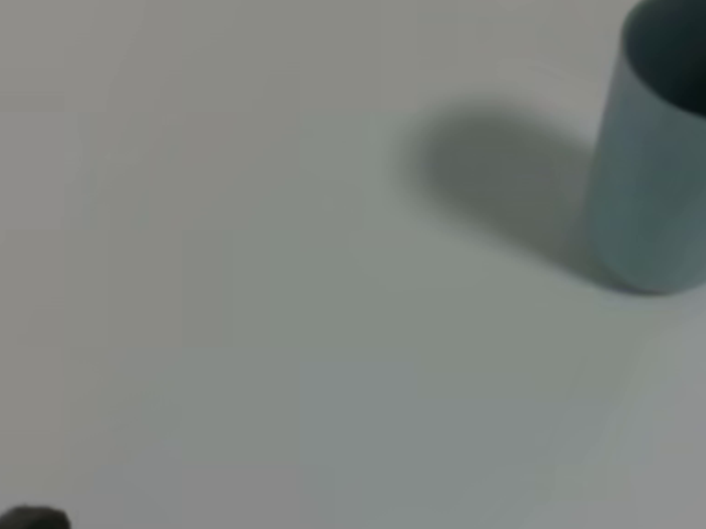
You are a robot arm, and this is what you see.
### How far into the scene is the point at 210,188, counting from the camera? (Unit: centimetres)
44.9

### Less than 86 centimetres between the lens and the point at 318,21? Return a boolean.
True

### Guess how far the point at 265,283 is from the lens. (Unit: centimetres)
41.5

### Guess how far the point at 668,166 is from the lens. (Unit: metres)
0.359

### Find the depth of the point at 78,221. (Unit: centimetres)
43.6

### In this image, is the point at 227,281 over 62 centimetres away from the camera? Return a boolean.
False

